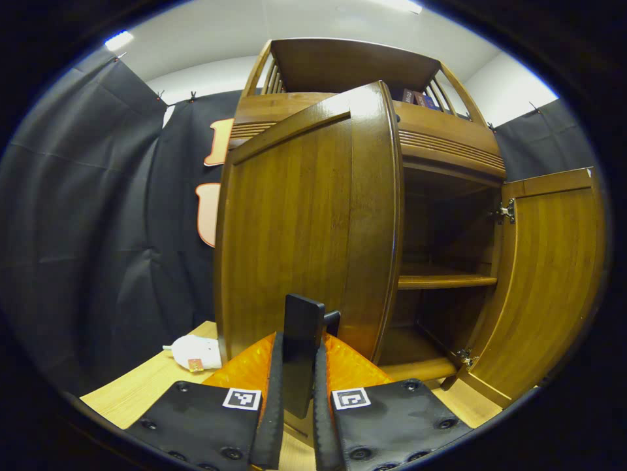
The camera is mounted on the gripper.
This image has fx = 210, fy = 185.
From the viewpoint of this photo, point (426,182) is 41 centimeters away.
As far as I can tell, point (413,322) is 67 centimeters from the camera.
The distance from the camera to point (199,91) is 88 centimeters.
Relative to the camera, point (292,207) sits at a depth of 22 centimeters.
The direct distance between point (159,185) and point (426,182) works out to 113 centimeters.
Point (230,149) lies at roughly 33 centimeters from the camera.
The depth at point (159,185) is 83 centimeters.
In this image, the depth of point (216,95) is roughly 88 centimeters.
